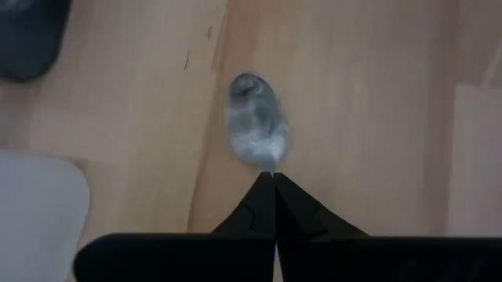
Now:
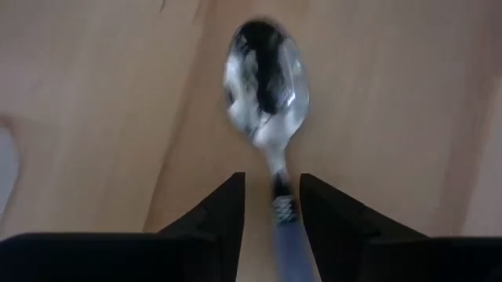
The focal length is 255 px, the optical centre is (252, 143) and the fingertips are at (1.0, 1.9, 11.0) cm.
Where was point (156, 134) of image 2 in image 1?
[189, 164]
